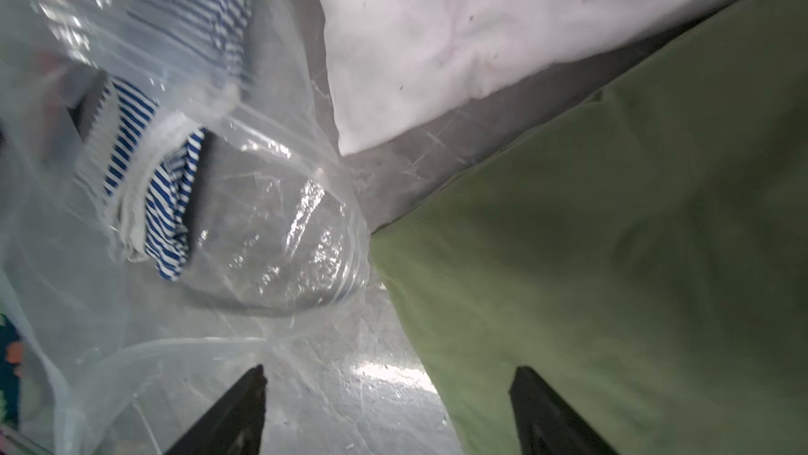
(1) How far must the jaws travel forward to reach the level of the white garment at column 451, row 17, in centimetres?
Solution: ~12.9 centimetres
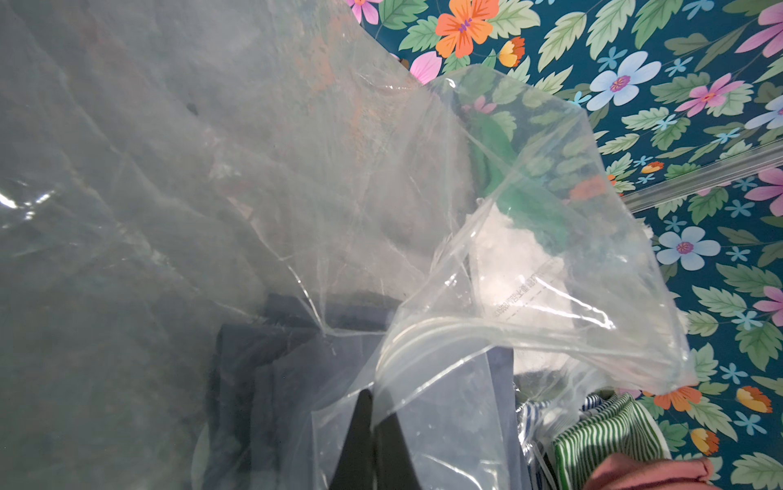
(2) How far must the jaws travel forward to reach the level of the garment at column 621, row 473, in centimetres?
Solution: ~6.3 centimetres
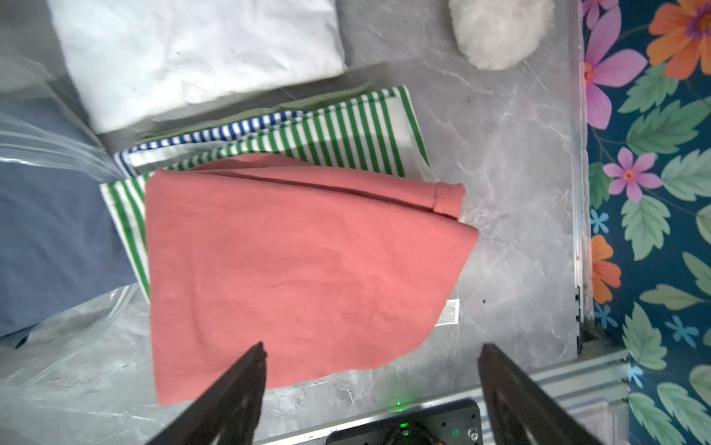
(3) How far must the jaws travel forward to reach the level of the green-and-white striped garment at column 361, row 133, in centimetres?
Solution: ~14.6 centimetres
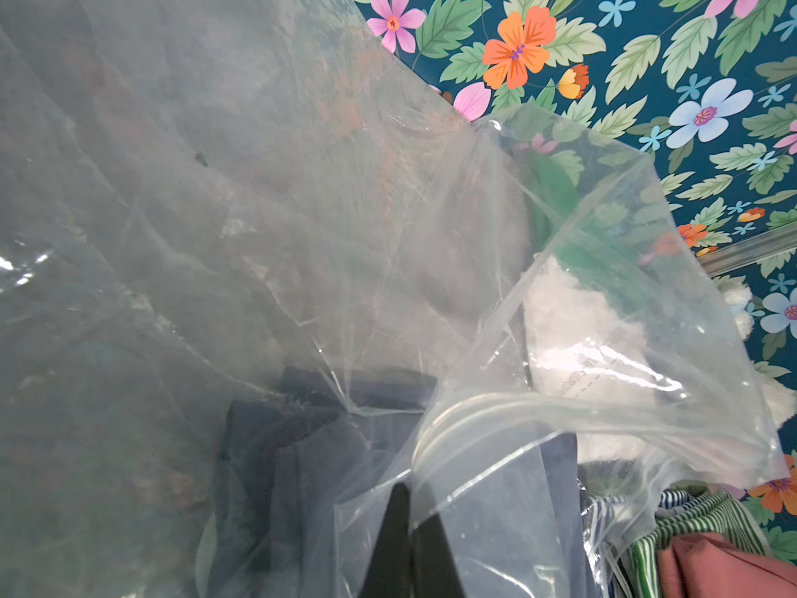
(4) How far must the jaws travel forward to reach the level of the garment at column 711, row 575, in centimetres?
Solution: ~7.3 centimetres
